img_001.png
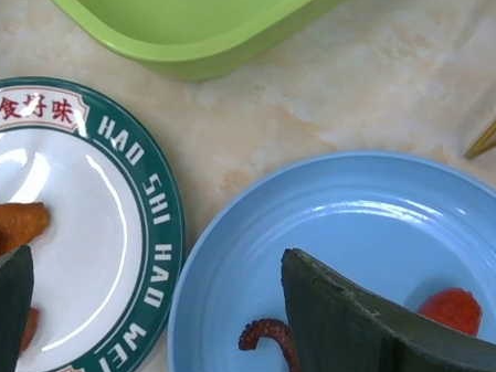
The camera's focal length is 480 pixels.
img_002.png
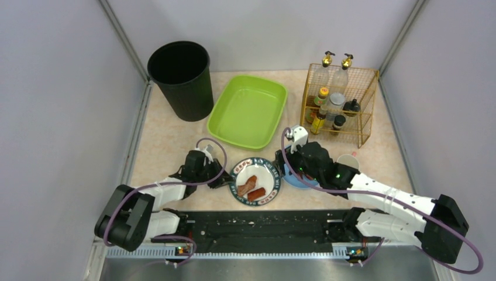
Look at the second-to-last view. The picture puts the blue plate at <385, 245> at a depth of 275 mm.
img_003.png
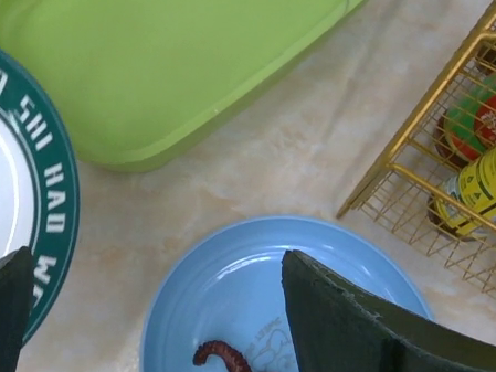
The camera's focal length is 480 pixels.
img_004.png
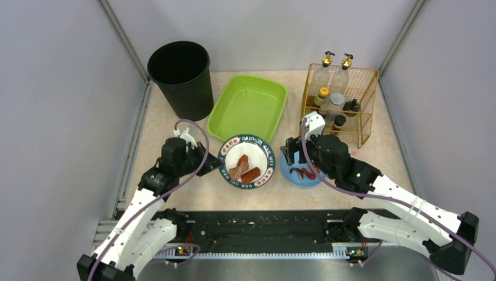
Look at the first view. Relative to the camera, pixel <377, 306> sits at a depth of 103 mm.
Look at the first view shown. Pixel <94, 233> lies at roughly 276 mm from the camera.
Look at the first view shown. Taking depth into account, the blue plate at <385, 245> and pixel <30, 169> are 214 mm apart.
